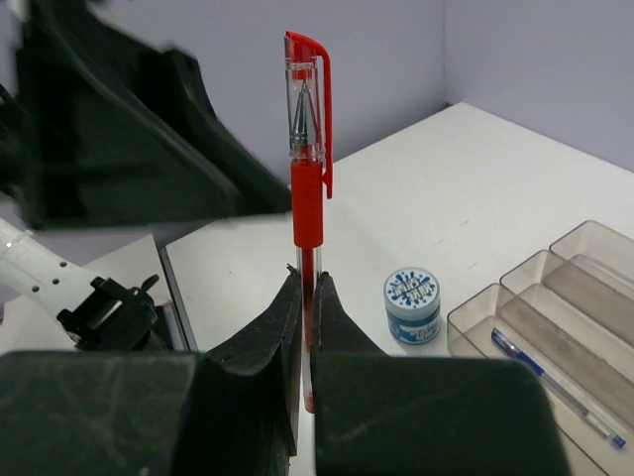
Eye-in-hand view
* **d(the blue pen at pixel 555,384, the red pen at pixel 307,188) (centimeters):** 40.5
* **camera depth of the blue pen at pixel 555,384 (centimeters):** 40.1
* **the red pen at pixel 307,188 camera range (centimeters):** 12.7
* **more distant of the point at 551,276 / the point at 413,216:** point at 413,216
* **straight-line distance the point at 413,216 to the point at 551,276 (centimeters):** 22.2
